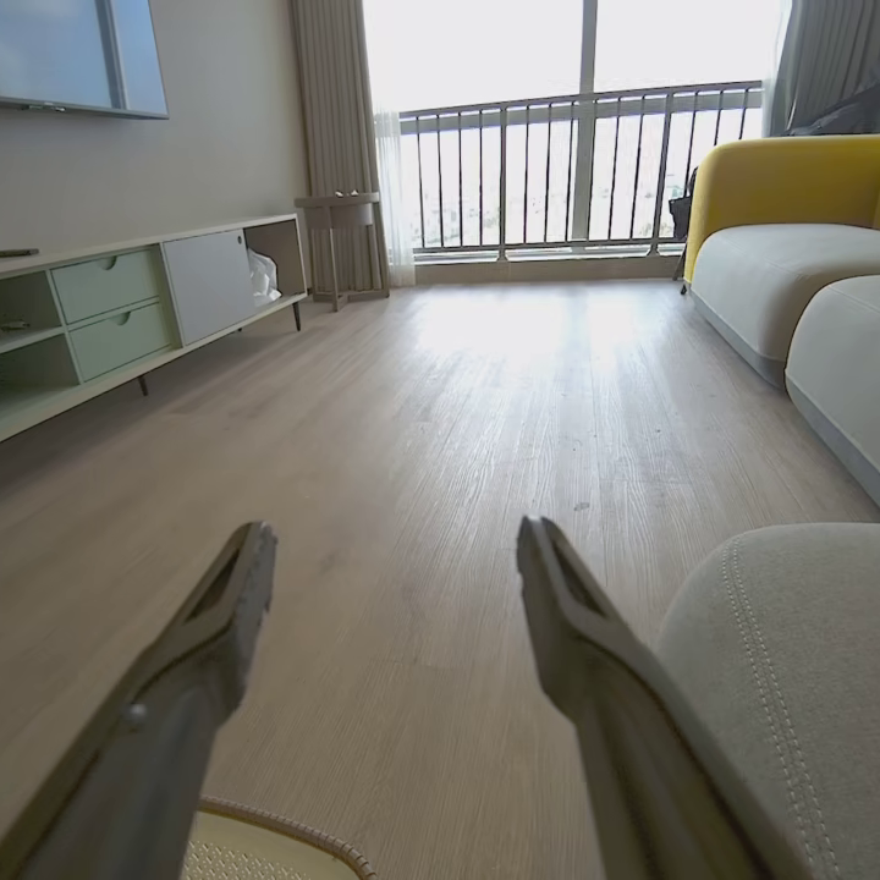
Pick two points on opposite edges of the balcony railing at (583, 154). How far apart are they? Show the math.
True size ≈ 73.9 cm
Edge pixels: (580, 96), (590, 247)
Size in pixels = √((590 − 580)² + (247 − 96)²) = 151 px
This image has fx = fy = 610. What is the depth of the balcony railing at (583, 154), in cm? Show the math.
Depth = focal length × true size ÷ size in pixels = 610 × 73.9 ÷ 151 = 298.5 cm
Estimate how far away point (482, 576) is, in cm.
97.7
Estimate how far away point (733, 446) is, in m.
1.302
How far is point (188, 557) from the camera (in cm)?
110.0
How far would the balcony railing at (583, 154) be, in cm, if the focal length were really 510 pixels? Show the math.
Depth = focal length × true size ÷ size in pixels = 510 × 73.9 ÷ 151 = 249.6 cm
